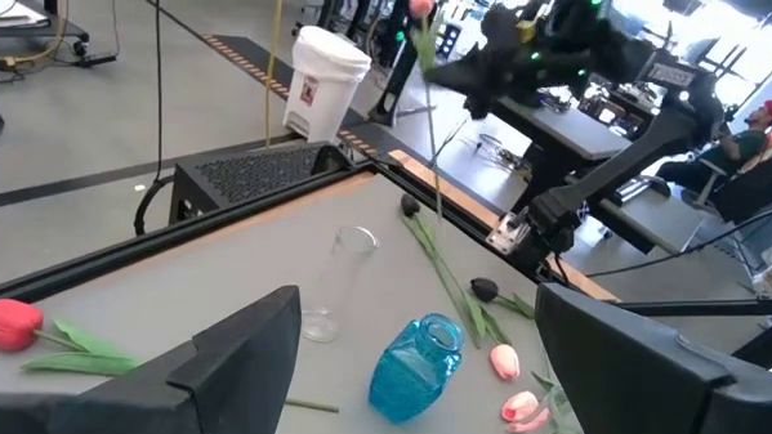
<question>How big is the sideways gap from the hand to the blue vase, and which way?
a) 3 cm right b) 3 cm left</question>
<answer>a) 3 cm right</answer>
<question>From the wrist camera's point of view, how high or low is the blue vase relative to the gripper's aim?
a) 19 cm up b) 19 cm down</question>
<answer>b) 19 cm down</answer>
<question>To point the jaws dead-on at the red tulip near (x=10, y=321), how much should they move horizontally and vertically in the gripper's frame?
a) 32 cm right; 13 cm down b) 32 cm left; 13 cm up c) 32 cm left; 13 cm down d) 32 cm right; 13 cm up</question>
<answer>c) 32 cm left; 13 cm down</answer>
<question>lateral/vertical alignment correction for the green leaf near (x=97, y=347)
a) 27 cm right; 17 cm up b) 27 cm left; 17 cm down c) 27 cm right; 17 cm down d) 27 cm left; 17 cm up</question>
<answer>b) 27 cm left; 17 cm down</answer>
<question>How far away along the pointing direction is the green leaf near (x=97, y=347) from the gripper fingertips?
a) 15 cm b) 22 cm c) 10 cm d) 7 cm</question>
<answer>b) 22 cm</answer>
